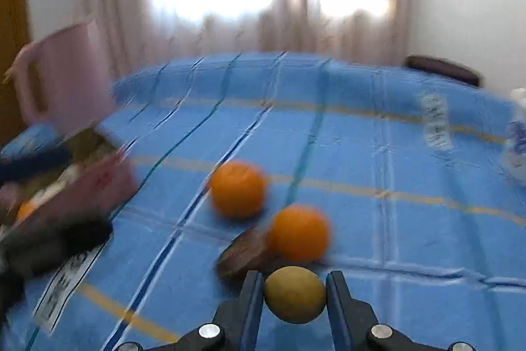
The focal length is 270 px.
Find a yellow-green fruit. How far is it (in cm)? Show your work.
Pixel: (295, 294)
Endpoints: (295, 266), (295, 324)
Apparent span = 324 - 266 = 58 px
Actual span ≈ 2.6 cm
Distance from the camera = focal length · actual span / apparent span = 270 · 2.6 / 58 = 12.1 cm
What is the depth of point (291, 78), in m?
0.364
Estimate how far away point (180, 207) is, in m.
0.218
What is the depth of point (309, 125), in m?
0.320
